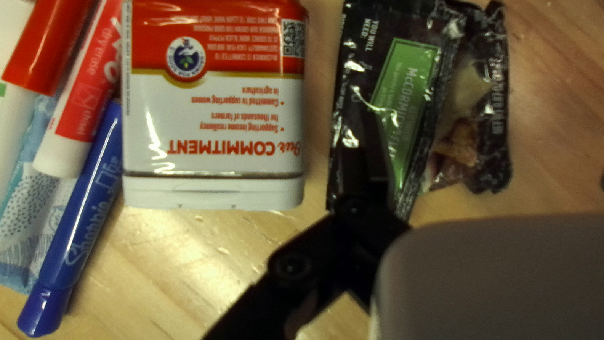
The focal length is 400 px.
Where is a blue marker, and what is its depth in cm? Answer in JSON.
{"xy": [79, 240], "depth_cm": 18.4}
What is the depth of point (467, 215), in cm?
19.9
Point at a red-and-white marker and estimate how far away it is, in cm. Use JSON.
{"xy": [86, 80], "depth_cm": 16.8}
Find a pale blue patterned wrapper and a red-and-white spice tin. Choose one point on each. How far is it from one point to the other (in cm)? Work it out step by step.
Pale blue patterned wrapper: at (17, 218), depth ~ 17.7 cm
Red-and-white spice tin: at (216, 99), depth ~ 15.0 cm
Gap in the image plane ~ 10.6 cm
Depth gap = 17.7 - 15.0 = 2.7 cm
Straight-line distance = sqrt(gap in the image plane**2 + depth gap**2) = sqrt(10.6**2 + 2.7**2) = 10.9 cm
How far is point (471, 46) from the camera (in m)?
0.173
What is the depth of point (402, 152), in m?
0.177
